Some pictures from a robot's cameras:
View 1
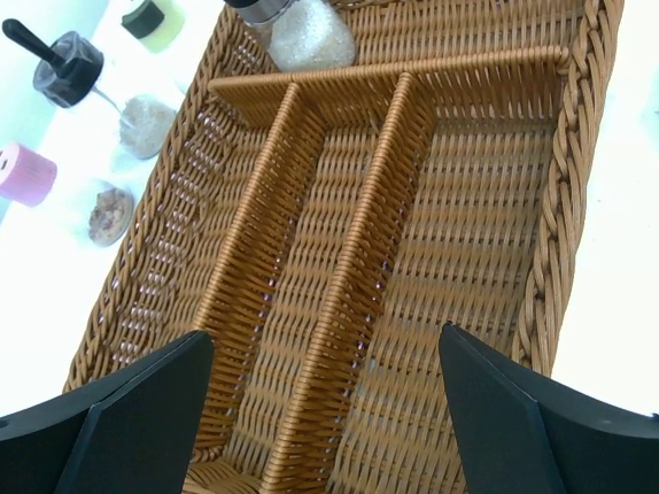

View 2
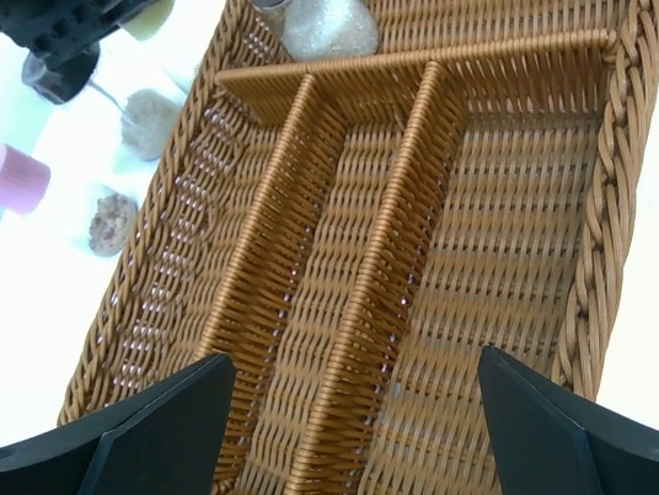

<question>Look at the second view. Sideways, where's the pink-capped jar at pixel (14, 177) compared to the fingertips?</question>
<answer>Roughly 257mm left.</answer>
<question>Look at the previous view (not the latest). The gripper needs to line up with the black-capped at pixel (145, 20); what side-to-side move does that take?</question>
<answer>Around 144mm left.</answer>
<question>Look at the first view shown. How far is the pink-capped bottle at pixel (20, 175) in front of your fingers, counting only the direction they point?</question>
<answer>220mm or so.</answer>
